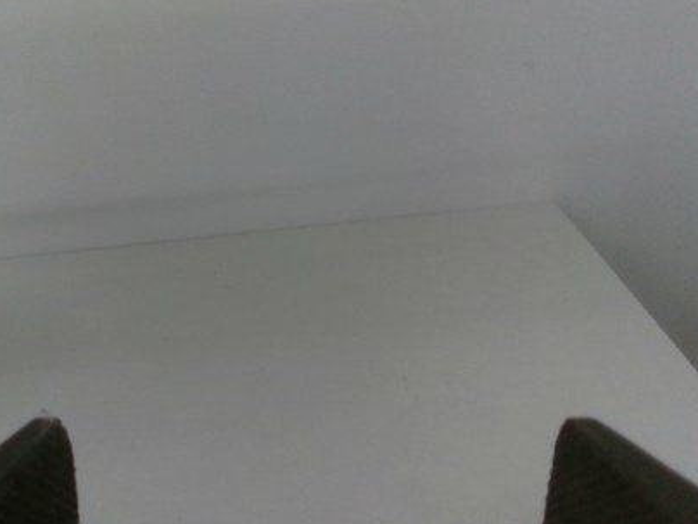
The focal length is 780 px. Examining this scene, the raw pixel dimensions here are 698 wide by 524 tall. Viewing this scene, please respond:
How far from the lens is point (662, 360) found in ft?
1.505

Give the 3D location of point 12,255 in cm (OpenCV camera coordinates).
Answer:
(-27.8, -0.6, 62.3)

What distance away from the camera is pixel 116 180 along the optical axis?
60.6cm

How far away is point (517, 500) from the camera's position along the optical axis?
0.361 meters

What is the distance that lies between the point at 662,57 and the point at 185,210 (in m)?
0.381

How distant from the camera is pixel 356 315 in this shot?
0.518 metres

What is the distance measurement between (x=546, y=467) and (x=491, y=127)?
320 mm

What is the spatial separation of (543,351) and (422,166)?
0.705 ft

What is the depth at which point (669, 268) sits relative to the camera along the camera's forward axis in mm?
701

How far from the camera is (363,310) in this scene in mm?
522

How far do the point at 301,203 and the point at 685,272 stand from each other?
0.334m

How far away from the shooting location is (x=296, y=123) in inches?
23.85

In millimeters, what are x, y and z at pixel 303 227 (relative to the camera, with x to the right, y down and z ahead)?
(-38, -29, 646)

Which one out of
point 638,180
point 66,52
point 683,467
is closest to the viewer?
point 683,467

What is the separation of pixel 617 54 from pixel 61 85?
41.7cm

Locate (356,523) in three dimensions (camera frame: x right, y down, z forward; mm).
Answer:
(3, 116, 350)

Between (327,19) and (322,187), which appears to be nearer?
(327,19)

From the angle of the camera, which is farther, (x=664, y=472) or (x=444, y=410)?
(x=444, y=410)

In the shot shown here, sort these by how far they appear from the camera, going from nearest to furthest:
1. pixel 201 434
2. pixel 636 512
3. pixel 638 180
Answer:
pixel 636 512
pixel 201 434
pixel 638 180

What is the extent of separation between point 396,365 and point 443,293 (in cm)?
9.4

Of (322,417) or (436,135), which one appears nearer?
(322,417)

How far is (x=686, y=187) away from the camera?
2.199ft

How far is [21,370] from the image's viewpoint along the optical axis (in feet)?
1.547
